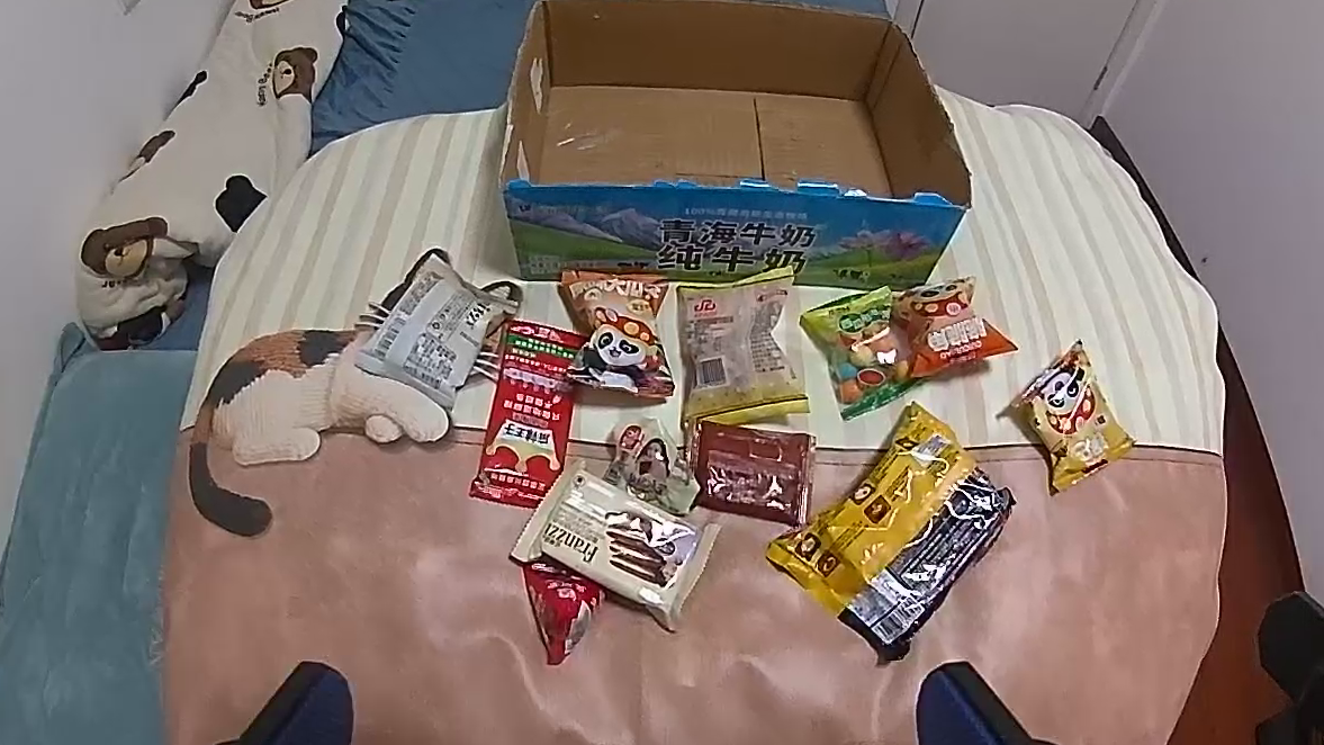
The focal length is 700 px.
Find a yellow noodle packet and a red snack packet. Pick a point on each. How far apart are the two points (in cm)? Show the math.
Yellow noodle packet: at (848, 541), depth ≈ 40.9 cm
Red snack packet: at (529, 414), depth ≈ 44.9 cm
Difference across the image ≈ 21.5 cm
Depth difference = 44.9 - 40.9 = 4.0 cm
Straight-line distance = √(difference across the image² + depth difference²) = √(21.5² + 4.0²) = 21.9 cm
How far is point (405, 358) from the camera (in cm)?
44.1
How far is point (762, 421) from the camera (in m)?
0.46
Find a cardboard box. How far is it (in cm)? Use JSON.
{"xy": [704, 140], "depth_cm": 54.0}
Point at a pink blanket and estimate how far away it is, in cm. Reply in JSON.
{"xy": [754, 729], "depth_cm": 38.8}
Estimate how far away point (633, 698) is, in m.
0.40
